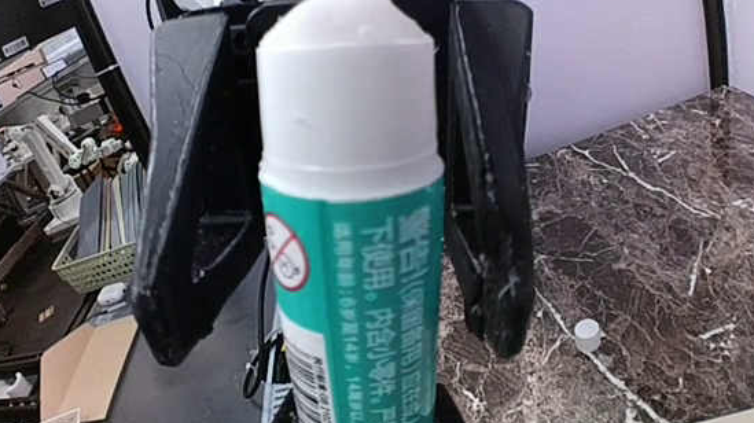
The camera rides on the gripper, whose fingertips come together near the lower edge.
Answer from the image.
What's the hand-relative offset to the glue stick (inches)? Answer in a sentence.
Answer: It needs 0.1 inches to the left, 2.6 inches up and 0.7 inches back.
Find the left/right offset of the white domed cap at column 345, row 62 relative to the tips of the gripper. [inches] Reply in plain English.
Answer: Roughly 0.1 inches to the left for the white domed cap at column 345, row 62.
